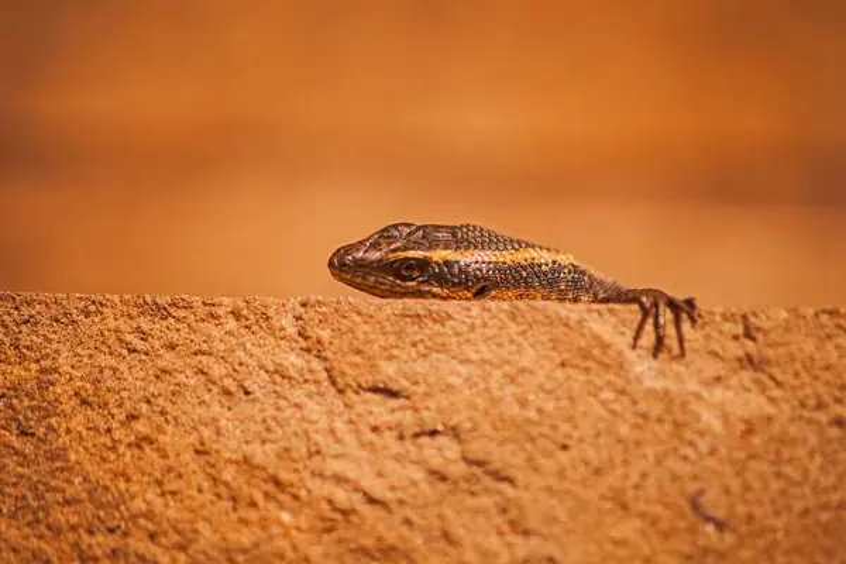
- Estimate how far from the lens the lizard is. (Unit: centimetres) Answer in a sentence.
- In this image, the depth of the lizard is roughly 14.7 centimeters.
